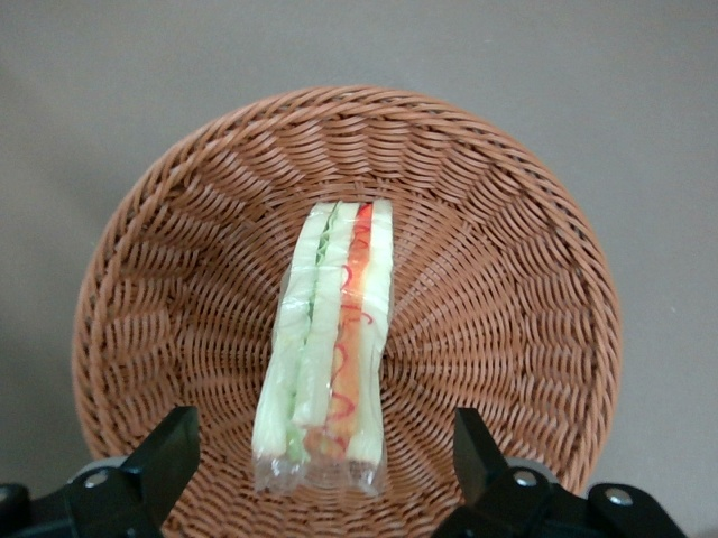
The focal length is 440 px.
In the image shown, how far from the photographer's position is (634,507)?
0.299ft

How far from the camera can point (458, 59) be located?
0.870ft

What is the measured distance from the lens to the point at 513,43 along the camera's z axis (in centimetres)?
26.5

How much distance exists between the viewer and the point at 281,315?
0.193 metres

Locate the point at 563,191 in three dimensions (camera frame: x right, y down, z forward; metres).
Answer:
(0.104, -0.043, 0.223)

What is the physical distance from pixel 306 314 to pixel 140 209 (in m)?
0.103

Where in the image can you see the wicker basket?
(504, 280)

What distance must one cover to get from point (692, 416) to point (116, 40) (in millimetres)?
446

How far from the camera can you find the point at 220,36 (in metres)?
0.260

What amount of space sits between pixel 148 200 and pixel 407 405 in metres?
0.192

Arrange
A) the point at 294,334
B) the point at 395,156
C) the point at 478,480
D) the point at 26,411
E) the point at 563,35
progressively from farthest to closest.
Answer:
1. the point at 26,411
2. the point at 563,35
3. the point at 395,156
4. the point at 294,334
5. the point at 478,480

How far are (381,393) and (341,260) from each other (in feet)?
0.350

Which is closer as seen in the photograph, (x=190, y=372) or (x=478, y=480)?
(x=478, y=480)

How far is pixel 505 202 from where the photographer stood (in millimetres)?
240

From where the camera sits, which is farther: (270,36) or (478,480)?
(270,36)

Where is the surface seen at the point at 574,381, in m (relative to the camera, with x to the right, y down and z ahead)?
(0.122, 0.061, 0.247)

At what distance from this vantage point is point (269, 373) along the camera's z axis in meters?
0.174

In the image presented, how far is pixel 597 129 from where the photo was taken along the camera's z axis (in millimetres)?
273
